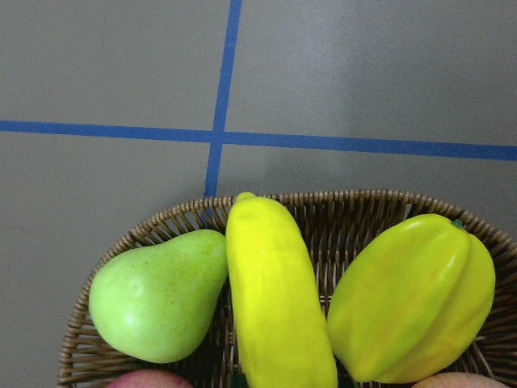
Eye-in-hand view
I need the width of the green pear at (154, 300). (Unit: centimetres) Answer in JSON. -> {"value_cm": 7.7}
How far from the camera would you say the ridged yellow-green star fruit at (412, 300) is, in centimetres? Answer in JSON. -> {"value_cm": 18.3}
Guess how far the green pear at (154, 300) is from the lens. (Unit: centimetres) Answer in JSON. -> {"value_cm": 20.3}
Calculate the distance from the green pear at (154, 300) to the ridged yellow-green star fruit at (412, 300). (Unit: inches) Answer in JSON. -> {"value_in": 5.3}
